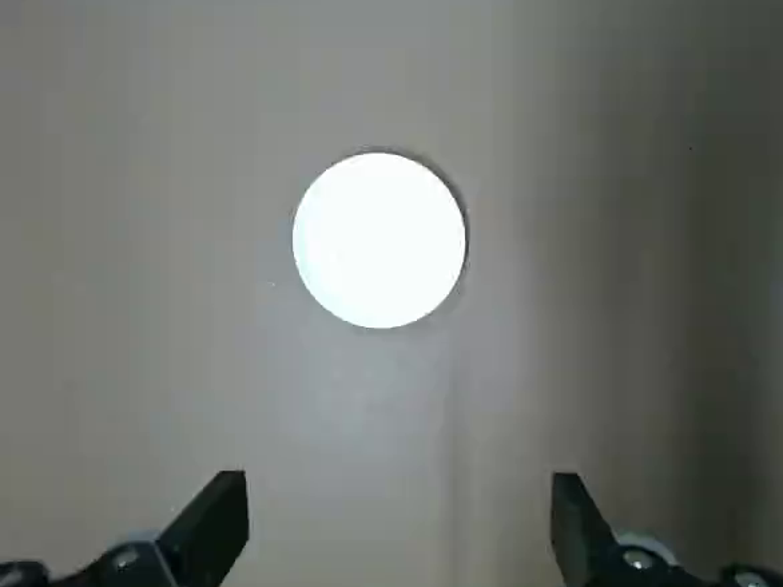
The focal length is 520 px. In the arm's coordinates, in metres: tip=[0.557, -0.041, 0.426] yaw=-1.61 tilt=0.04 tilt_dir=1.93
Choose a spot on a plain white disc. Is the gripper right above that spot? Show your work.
Plain white disc: pixel (380, 242)
Spot straight below the gripper: (444, 303)
Gap right in the image ≈ -0.070 m
Gap up in the image ≈ 0.066 m
Image right, in the arm's axes = (cos(yaw), sin(yaw)) = (cos(-1.61), sin(-1.61)) = (-0.039, -0.999)
Image up, in the arm's axes = (-sin(yaw), cos(yaw)) = (0.999, -0.039)
Move = gap right · image right + gap up · image up = -0.070 · (-0.039, -0.999) + 0.066 · (0.999, -0.039) = (0.069, 0.067) m
New position = tip + move = (0.557, -0.041) + (0.069, 0.067) = (0.626, 0.026) m
Length of the move = √(0.069² + 0.067²) = 0.096 m
Lined up (within 0.02 m)? 0.096 ≥ 0.02, so no
